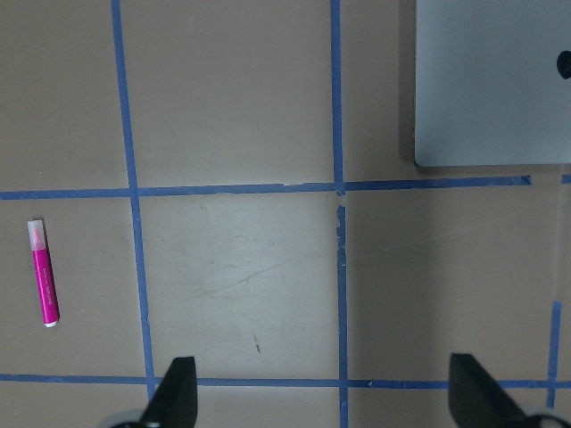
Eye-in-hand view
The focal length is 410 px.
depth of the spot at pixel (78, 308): 51.3 centimetres.
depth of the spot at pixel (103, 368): 52.3 centimetres.
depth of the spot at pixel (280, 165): 46.5 centimetres.
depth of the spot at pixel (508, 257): 46.0 centimetres.
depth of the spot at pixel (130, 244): 49.4 centimetres.
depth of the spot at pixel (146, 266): 49.7 centimetres.
